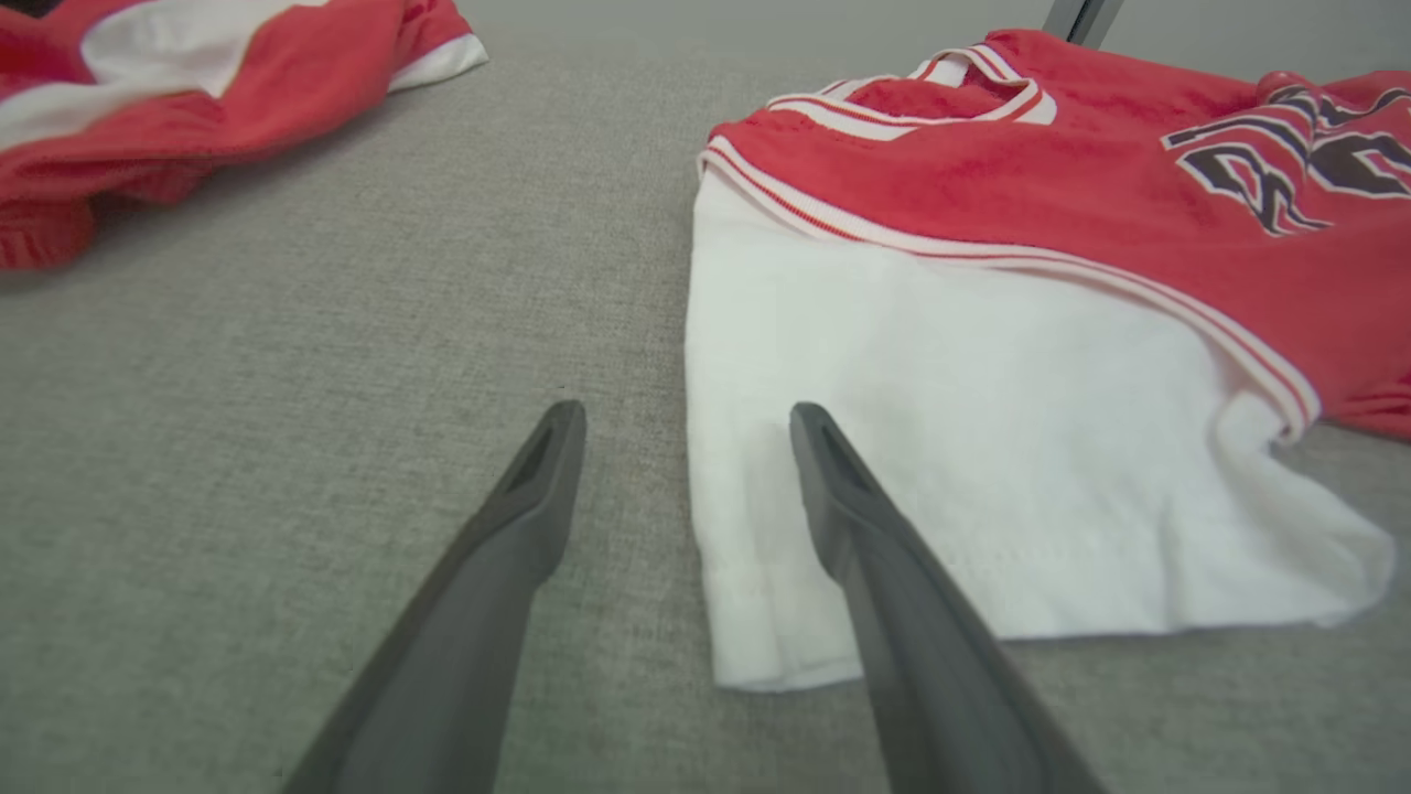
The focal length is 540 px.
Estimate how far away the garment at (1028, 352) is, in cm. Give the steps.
Actual size ≈ 13.5 cm
Endpoints: (688, 393), (1245, 327)
Size in the image = √((1245 - 688)² + (393 - 327)²) = 561 px
Depth = focal length · actual size / size in the image = 540 · 13.5 / 561 = 13.0 cm
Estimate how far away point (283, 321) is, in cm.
13.8
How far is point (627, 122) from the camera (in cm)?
21.5
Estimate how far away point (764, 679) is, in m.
0.09
